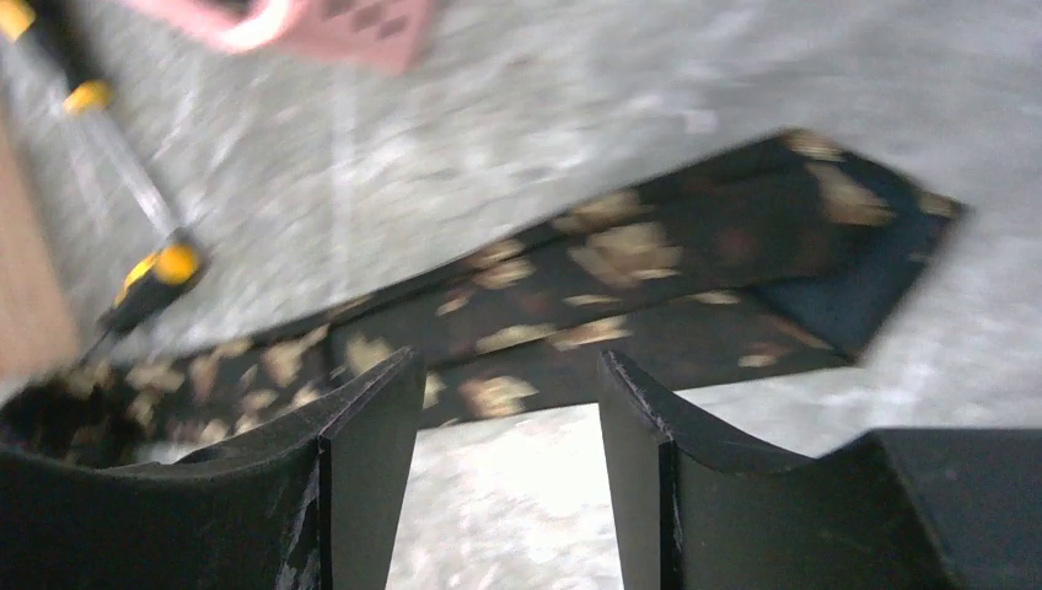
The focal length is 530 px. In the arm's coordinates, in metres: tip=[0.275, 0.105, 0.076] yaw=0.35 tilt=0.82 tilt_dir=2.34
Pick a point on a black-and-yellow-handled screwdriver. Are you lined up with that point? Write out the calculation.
Black-and-yellow-handled screwdriver: at (161, 279)
Spot straight below the gripper: (581, 321)
Error right in the picture ≈ -0.216 m
Error up in the picture ≈ 0.009 m
Picture right, in the arm's axes = (cos(yaw), sin(yaw)) = (cos(0.35), sin(0.35)) = (0.939, 0.343)
Picture up, in the arm's axes = (-sin(yaw), cos(yaw)) = (-0.343, 0.939)
Move = error right × picture right + error up × picture up = -0.216 × (0.939, 0.343) + 0.009 × (-0.343, 0.939) = (-0.206, -0.066) m
New position = tip + move = (0.275, 0.105) + (-0.206, -0.066) = (0.069, 0.039) m
Length of the move = √((-0.206)² + (-0.066)²) = 0.216 m
Lined up (within 0.02 m)? 0.216 ≥ 0.02, so no
